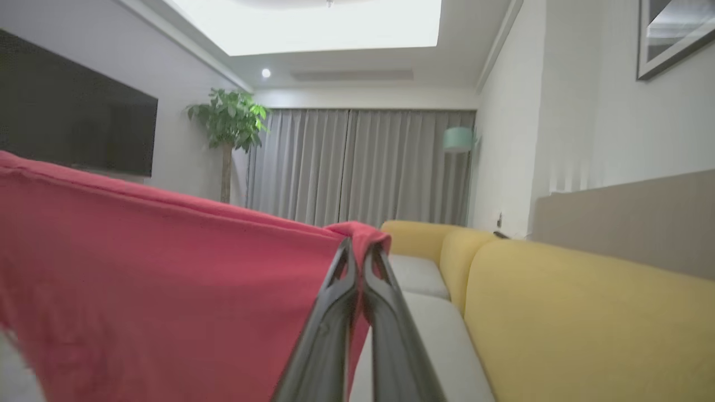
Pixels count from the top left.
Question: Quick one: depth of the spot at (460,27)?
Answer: 2.3 meters.

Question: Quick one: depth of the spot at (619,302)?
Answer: 0.4 meters.

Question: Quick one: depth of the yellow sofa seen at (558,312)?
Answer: 0.5 meters.

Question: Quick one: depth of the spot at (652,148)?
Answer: 1.0 meters.

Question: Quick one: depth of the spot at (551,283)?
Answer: 0.5 meters.

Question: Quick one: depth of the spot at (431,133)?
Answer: 3.4 meters.

